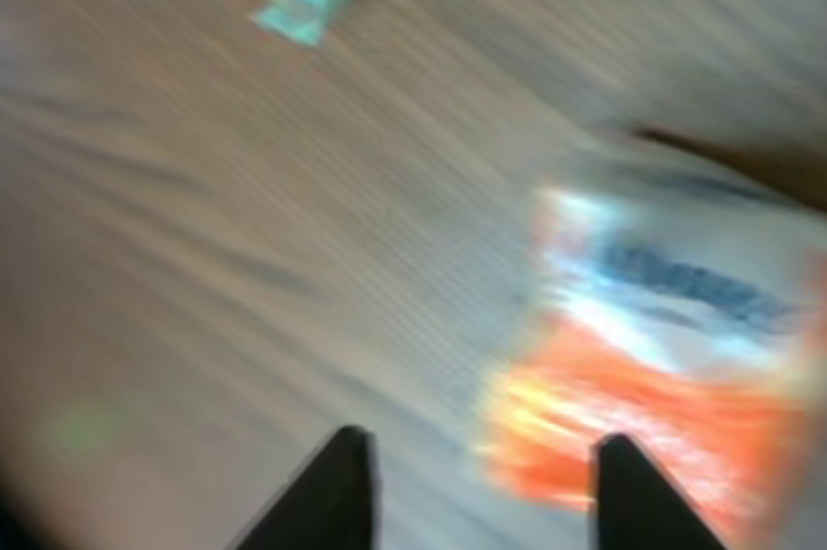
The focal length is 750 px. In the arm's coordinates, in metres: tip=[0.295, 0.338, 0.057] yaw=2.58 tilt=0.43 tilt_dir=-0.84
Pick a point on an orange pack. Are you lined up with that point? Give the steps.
Orange pack: pixel (710, 288)
Where the gripper would land: (589, 339)
Offset right in the picture: about 0.018 m
Offset up in the picture: about 0.013 m
Picture right, in the arm's axes = (cos(yaw), sin(yaw)) = (cos(2.58), sin(2.58)) = (-0.846, 0.533)
Picture up, in the arm's axes = (-sin(yaw), cos(yaw)) = (-0.533, -0.846)
Move = offset right * picture right + offset up * picture up = 0.018 * (-0.846, 0.533) + 0.013 * (-0.533, -0.846) = (-0.022, -0.001) m
New position = tip + move = (0.295, 0.338) + (-0.022, -0.001) = (0.273, 0.337) m
Distance to move = sqrt((-0.022)^2 + (-0.001)^2) = 0.022 m
Lined up (within 0.02 m)? 0.022 >= 0.02, so no
